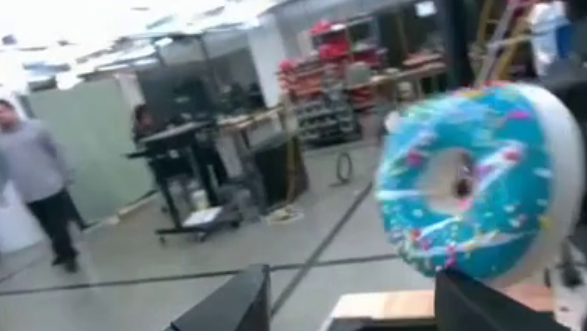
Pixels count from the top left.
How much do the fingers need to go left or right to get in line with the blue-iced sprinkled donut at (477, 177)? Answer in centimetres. 2.3 centimetres right.
